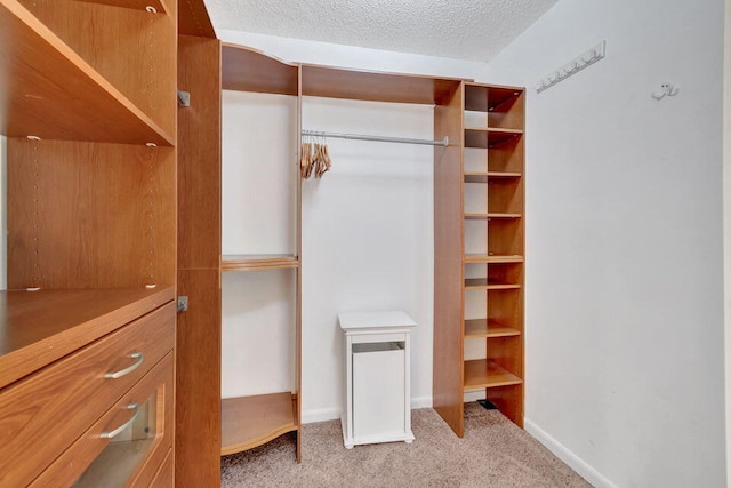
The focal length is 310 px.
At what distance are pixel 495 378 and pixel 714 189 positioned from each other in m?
1.49

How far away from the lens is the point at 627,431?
139cm

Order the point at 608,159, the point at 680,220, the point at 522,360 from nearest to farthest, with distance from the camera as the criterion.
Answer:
1. the point at 680,220
2. the point at 608,159
3. the point at 522,360

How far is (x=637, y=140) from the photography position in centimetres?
135

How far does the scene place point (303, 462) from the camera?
171 centimetres

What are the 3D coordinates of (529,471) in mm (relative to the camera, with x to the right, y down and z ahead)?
(872, 1210, 1641)

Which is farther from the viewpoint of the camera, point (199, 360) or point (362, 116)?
point (362, 116)

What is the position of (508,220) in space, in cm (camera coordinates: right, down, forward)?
(101, -17, 216)

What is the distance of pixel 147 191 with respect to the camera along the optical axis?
3.21 feet

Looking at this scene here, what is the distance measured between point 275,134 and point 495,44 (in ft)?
5.35

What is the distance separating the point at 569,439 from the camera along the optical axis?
1691 millimetres

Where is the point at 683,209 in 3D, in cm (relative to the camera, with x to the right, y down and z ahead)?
(123, -13, 119)

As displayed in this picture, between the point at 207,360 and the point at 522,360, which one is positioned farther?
the point at 522,360

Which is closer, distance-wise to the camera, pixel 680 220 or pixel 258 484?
pixel 680 220

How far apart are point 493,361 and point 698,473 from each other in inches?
47.5

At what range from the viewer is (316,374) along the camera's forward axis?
2121mm

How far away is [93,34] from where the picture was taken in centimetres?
93

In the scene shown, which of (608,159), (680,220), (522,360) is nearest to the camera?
(680,220)

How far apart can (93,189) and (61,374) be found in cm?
66

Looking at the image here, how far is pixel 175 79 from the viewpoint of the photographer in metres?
0.99

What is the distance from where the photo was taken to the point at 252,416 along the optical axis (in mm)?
1792

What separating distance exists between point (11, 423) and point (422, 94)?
2.25m

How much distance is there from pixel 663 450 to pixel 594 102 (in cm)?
158
